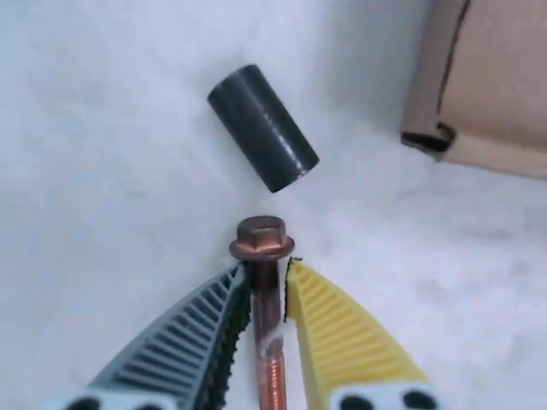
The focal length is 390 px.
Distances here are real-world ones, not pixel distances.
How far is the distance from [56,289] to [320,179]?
0.365 feet

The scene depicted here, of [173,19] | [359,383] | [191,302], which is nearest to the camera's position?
[359,383]

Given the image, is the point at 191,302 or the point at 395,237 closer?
the point at 191,302

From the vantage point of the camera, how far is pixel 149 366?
0.276ft

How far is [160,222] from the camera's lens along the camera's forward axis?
14.7 cm

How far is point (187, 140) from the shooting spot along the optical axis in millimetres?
142

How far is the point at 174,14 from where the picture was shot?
136 mm

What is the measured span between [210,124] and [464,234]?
10.1 cm

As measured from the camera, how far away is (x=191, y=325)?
0.318ft

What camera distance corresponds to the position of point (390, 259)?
14.6cm

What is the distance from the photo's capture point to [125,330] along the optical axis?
155 mm

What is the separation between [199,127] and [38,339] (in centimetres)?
10.7

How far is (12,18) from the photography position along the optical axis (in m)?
0.138

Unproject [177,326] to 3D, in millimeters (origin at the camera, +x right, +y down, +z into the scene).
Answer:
(-24, 30, 96)

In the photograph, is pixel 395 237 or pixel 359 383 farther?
pixel 395 237

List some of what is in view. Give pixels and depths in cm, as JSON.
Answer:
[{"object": "copper bolt", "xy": [261, 241], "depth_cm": 11.7}, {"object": "loose dark sleeve", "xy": [262, 129], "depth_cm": 12.1}]

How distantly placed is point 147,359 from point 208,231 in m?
0.065

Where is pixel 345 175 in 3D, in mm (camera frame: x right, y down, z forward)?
(26, -11, 141)
